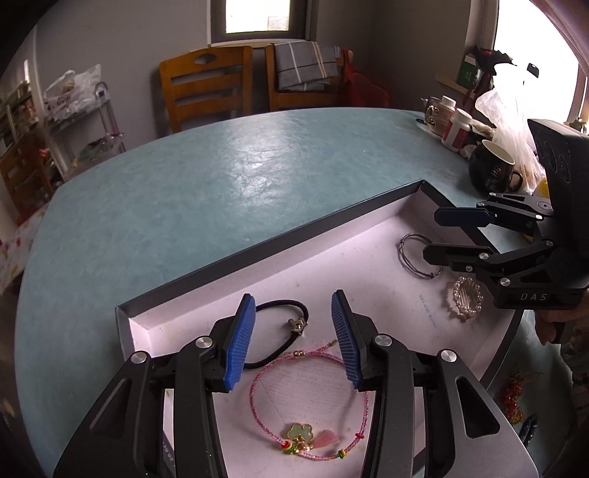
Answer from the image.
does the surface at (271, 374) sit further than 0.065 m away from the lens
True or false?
true
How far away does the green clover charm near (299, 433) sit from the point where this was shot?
0.100 m
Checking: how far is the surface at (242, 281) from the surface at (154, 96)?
1.115 m
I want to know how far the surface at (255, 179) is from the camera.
0.255 m
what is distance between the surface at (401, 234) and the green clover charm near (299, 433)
0.193 m
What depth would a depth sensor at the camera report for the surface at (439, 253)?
0.142 m
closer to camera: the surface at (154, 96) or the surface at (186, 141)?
the surface at (186, 141)
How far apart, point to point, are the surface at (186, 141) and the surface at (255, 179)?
0.180 m
